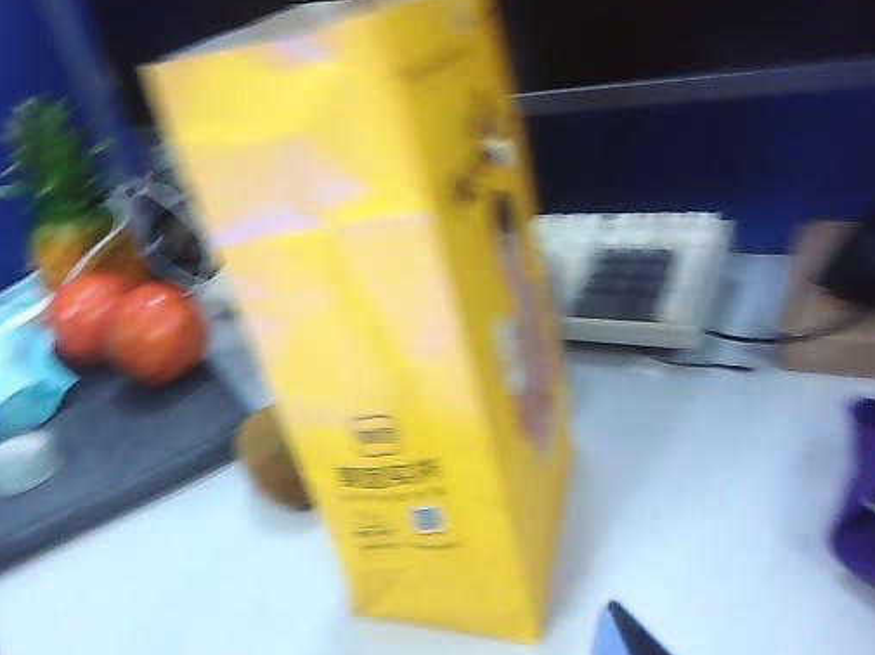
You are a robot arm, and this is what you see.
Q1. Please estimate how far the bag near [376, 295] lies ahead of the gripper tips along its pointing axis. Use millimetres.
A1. 195 millimetres.

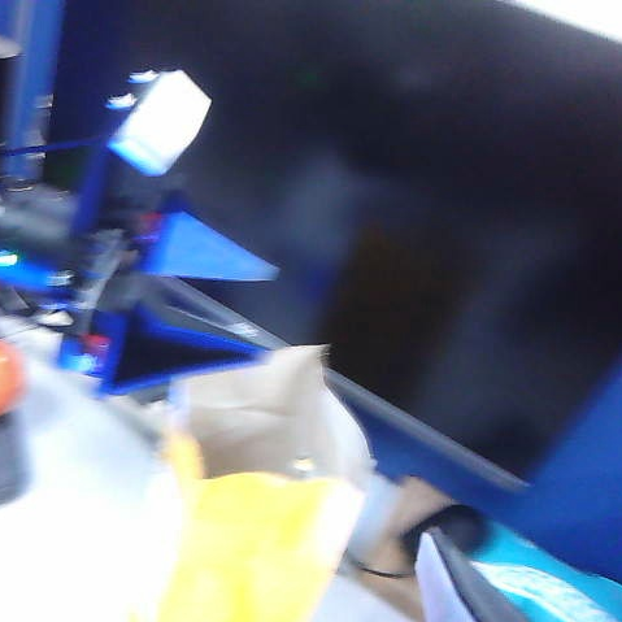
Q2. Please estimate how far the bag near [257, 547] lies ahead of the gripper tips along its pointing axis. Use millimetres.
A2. 155 millimetres.

